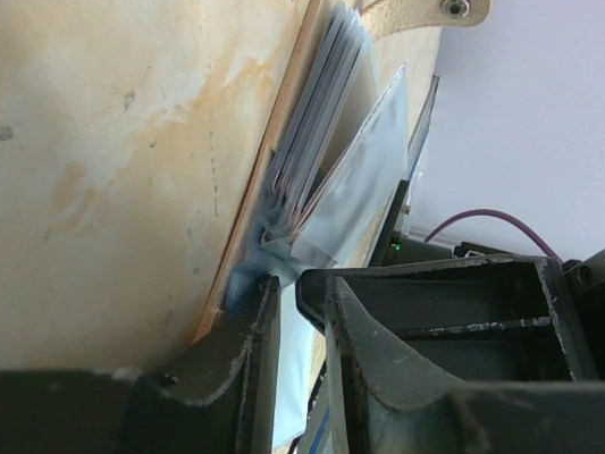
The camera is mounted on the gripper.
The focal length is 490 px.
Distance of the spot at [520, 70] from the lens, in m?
0.630
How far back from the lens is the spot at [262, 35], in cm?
11.0
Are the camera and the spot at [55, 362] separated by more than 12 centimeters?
No
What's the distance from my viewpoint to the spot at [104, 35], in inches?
2.5
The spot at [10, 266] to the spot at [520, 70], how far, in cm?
68.5
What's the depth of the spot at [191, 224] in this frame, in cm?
10.0
